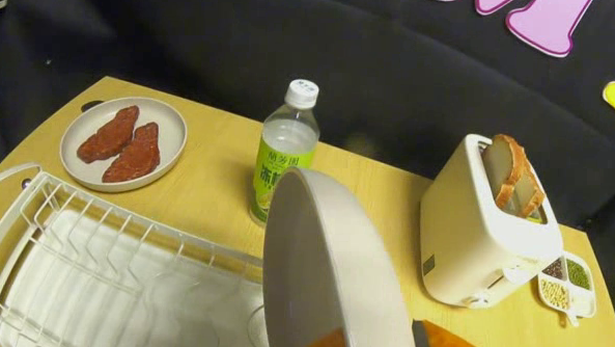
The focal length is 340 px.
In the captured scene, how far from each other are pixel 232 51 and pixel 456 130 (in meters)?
0.449

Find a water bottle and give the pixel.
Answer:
[285, 151]

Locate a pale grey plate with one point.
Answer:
[332,291]

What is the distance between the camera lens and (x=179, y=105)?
1.866 feet

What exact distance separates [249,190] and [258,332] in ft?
0.720

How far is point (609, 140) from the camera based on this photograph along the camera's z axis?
550 mm

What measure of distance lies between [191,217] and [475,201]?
334 mm

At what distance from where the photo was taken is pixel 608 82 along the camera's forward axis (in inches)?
17.89

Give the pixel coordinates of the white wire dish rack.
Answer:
(104, 301)

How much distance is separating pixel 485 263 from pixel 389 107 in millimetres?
374

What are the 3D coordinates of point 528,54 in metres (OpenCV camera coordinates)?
(0.364, -0.247, 0.462)

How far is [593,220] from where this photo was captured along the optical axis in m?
0.775

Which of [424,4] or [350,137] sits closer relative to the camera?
[424,4]

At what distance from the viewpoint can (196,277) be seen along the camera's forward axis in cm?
33.5

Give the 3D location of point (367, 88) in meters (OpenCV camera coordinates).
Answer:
(0.099, -0.170, 0.570)

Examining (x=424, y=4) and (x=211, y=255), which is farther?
(x=424, y=4)

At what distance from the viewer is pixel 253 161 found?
1.658ft

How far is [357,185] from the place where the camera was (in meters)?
0.528

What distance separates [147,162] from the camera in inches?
16.97
